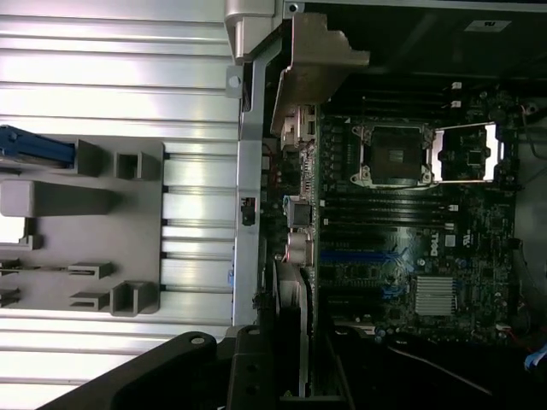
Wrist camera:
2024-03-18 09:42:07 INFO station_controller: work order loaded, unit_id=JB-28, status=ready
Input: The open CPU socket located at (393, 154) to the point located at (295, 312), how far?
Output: 302 millimeters
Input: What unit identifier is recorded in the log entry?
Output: JB-28
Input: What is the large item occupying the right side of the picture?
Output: It is an open computer chassis with its motherboard exposed.
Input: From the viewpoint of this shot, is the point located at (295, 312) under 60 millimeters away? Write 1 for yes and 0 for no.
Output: 0
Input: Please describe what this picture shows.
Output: The picture shows an overhead view of an opened computer with an exposed circuit board, resting on a ribbed metallic surface beside a grey fixture, with dark gripper parts at the bottom edge.
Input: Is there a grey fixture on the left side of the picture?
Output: Yes, there is.
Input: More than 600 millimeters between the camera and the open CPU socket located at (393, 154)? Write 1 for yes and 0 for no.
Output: 0
